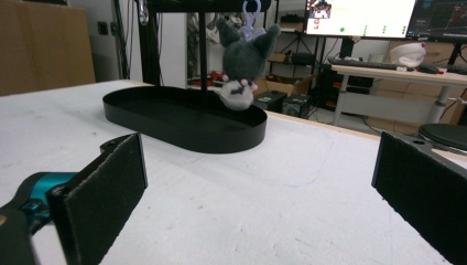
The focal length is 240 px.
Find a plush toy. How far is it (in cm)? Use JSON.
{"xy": [248, 46], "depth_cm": 33.2}
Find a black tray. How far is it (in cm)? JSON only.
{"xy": [184, 117], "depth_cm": 41.8}
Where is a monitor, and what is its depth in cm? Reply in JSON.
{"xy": [368, 19], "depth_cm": 143.4}
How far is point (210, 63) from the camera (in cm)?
311.7
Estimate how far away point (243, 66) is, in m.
0.336
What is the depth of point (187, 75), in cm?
284.1
